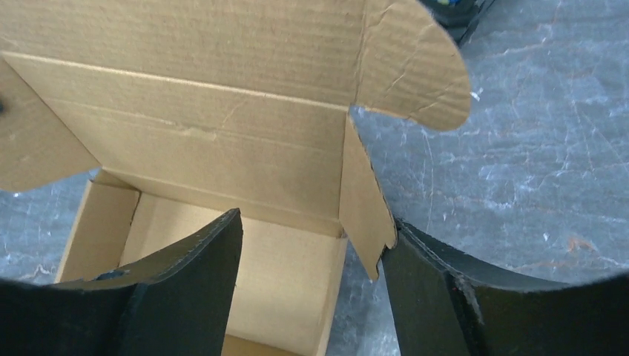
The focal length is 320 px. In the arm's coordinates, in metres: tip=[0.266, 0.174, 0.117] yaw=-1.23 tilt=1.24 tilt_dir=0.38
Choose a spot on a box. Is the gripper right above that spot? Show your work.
Box: at (190, 94)
Where the gripper would land: (326, 247)
Error right in the picture ≈ -0.046 m
Error up in the picture ≈ 0.046 m
Picture right, in the arm's axes = (cos(yaw), sin(yaw)) = (cos(-1.23), sin(-1.23)) = (0.334, -0.942)
Picture up, in the arm's axes = (-sin(yaw), cos(yaw)) = (0.942, 0.334)
Move = error right × picture right + error up × picture up = -0.046 × (0.334, -0.942) + 0.046 × (0.942, 0.334) = (0.028, 0.059) m
Goal = tip + move = (0.266, 0.174) + (0.028, 0.059) = (0.294, 0.233) m
Distance to move = √(0.028² + 0.059²) = 0.065 m
Lined up (within 0.02 m)? 0.065 ≥ 0.02, so no
